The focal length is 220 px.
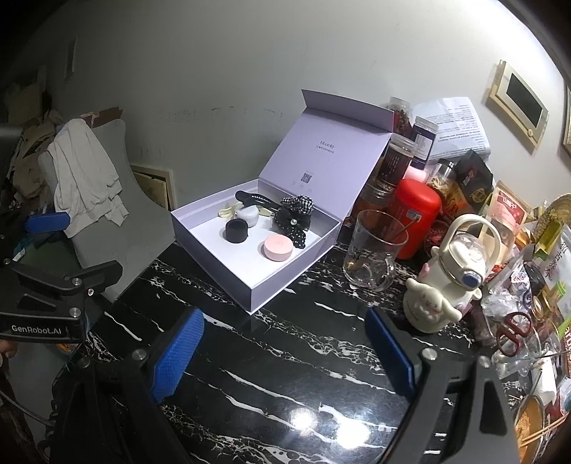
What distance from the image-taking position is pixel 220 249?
38.6 centimetres

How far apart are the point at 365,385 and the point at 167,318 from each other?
0.288 m

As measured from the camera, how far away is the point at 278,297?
0.329 metres

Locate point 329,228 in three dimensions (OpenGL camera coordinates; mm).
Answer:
(90, 36, -420)

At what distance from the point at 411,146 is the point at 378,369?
0.400 m

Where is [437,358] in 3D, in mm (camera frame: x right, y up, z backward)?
(60, -44, -62)

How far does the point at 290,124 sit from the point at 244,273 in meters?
0.465

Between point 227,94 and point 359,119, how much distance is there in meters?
0.438

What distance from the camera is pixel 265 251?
0.382 meters

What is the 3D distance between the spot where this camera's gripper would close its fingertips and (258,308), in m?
0.190

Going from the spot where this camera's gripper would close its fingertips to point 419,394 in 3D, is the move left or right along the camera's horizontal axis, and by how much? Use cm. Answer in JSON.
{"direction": "right", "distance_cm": 4.3}

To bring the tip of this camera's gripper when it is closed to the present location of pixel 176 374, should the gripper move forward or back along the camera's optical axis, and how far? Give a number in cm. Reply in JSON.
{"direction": "back", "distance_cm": 5.4}

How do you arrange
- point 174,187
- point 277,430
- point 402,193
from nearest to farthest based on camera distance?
point 277,430 → point 402,193 → point 174,187

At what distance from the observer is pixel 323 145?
43.4 cm

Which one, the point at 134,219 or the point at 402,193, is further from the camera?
the point at 134,219

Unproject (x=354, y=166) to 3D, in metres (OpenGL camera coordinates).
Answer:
(0.140, 0.159, -0.398)

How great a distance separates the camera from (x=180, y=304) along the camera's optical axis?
0.292 metres

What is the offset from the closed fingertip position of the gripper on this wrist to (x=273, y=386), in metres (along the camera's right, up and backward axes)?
(-0.013, -0.131, -0.097)

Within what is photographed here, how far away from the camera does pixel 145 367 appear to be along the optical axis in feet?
0.207

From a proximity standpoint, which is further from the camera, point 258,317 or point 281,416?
point 258,317

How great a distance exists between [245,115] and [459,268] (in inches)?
26.71

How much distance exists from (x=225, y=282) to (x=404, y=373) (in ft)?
0.922

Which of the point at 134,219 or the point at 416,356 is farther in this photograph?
the point at 134,219

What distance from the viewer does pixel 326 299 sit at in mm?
337

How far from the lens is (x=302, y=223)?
1.329ft

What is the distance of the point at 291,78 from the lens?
1.583 ft

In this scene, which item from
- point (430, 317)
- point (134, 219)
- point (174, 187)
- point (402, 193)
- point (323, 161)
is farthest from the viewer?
point (174, 187)
